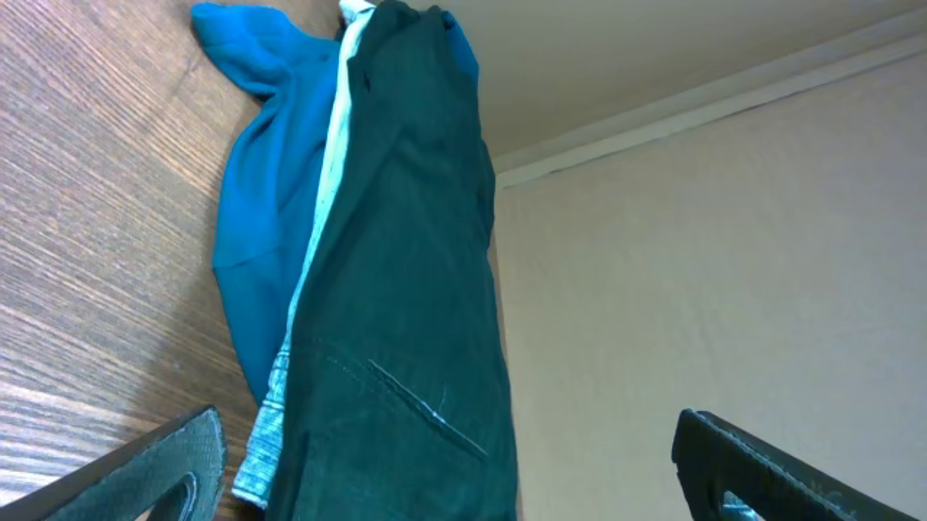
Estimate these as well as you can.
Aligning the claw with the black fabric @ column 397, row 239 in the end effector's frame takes 0.041 metres to the left and 0.043 metres down.
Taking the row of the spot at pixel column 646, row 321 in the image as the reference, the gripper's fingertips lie below it.
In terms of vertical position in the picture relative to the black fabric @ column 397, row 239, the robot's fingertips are further down.
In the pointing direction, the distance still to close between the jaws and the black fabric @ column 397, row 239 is 0.208 metres.
